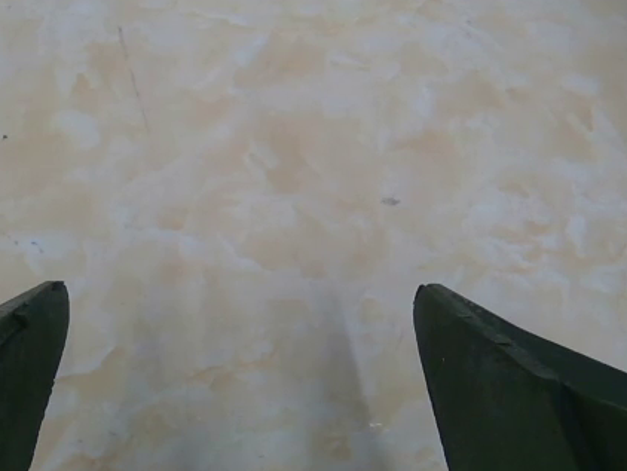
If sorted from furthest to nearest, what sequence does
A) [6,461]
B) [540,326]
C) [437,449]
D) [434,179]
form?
[434,179] > [540,326] > [437,449] > [6,461]

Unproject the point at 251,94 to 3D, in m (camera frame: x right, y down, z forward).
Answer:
(-0.028, -0.063, 0.257)

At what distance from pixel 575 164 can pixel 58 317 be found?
0.216 meters

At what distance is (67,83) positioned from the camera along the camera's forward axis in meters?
0.248

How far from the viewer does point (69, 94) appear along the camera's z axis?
246 mm

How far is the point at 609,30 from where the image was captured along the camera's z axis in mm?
302

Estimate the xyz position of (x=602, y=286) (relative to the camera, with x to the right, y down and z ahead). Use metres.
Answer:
(0.109, 0.019, 0.231)

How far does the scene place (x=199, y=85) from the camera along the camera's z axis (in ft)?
0.840

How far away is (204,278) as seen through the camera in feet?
0.699

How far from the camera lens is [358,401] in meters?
0.199

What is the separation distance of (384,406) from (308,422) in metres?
0.026

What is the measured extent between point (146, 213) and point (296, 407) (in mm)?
93

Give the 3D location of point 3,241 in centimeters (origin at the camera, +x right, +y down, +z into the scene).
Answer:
(-11.7, 0.2, 21.0)

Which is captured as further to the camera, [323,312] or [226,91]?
[226,91]

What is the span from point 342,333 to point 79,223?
10.8 cm

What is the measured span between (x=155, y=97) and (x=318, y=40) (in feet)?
0.273

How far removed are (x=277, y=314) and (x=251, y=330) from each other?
11 millimetres

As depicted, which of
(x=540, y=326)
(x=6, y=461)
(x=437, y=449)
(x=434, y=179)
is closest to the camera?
(x=6, y=461)

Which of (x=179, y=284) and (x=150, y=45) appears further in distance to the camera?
(x=150, y=45)

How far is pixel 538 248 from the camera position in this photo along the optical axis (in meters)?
0.236

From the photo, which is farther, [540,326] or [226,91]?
[226,91]

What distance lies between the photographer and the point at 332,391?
199mm

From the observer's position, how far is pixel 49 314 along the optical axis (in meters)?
0.135
